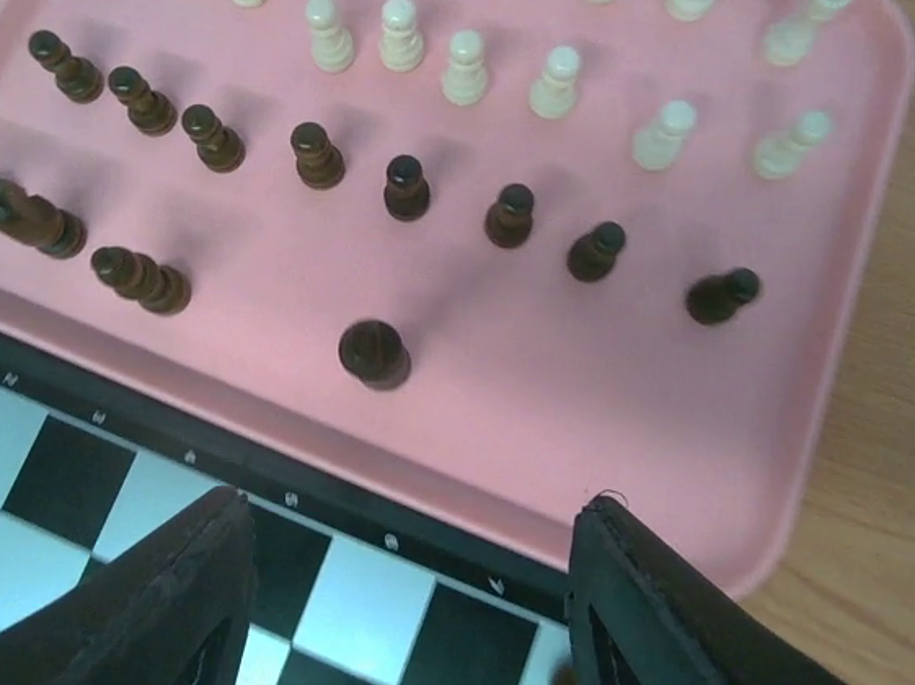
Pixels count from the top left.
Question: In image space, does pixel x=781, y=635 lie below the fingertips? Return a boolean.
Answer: true

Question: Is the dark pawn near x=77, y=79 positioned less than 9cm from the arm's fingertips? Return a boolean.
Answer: false

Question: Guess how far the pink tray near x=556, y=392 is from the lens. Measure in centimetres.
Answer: 20.4cm

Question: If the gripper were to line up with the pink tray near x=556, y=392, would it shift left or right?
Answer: right

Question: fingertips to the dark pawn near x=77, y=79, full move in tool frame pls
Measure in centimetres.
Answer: left by 12.1cm, up by 4.6cm, forward by 16.1cm

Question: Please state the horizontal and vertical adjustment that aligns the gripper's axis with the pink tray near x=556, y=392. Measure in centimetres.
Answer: right by 4.4cm, down by 4.3cm

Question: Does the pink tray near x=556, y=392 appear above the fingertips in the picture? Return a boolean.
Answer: true

